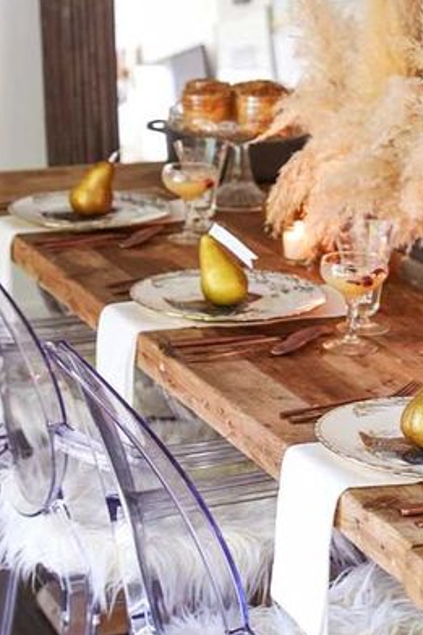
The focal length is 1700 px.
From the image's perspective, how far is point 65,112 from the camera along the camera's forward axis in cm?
474

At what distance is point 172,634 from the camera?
202 cm

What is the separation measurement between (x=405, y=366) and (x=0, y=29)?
104 inches

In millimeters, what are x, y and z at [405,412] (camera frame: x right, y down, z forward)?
(231, 112, 2021)

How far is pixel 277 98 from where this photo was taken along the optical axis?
3.54 meters

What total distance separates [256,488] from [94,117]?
7.73 ft

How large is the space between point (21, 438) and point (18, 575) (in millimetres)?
257

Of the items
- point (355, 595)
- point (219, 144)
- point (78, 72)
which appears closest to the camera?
point (355, 595)

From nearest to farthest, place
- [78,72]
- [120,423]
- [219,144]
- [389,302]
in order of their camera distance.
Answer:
1. [120,423]
2. [389,302]
3. [219,144]
4. [78,72]

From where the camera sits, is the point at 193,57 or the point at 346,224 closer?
the point at 346,224

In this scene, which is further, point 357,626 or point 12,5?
point 12,5

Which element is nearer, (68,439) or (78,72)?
(68,439)

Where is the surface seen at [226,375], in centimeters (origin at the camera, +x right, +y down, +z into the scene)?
(2, 8, 239)

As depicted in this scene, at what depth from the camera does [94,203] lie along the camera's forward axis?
325cm

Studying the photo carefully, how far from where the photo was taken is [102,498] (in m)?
2.60

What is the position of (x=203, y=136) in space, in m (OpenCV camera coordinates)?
(-0.02, -0.38, 3.52)

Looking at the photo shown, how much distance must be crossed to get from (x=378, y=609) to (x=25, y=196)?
160 cm

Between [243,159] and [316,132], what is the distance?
0.67 metres

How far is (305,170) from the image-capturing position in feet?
9.38

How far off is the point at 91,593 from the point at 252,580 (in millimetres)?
238

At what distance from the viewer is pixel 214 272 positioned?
2.61m

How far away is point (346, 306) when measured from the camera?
270 cm

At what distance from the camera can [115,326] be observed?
8.69 ft
